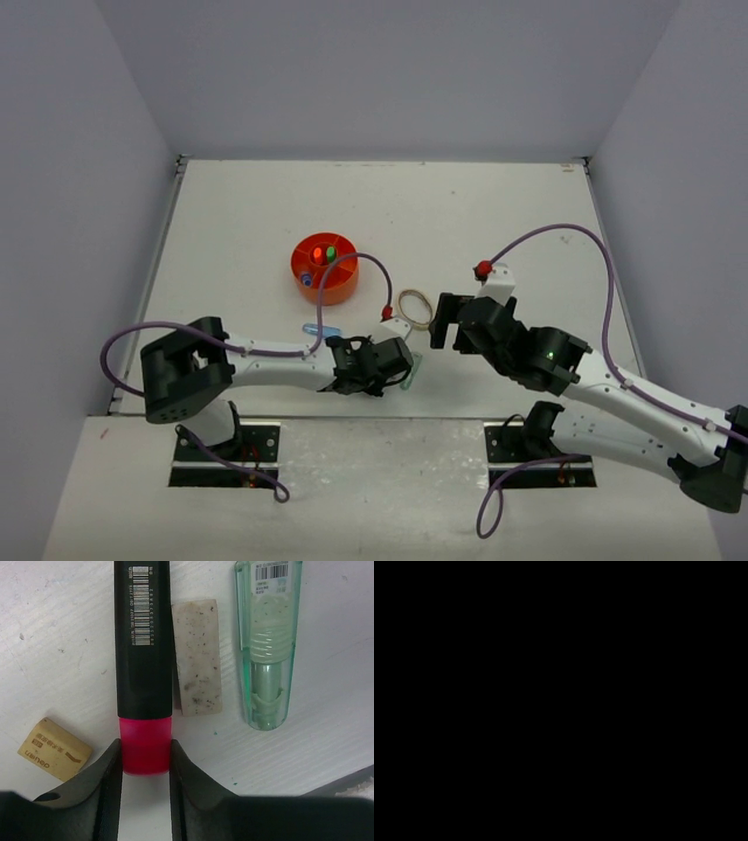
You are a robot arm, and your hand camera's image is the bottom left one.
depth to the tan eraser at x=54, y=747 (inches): 5.5
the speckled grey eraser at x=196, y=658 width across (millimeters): 21
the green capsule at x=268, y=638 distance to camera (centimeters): 12.1
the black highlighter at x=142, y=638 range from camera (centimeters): 11.8
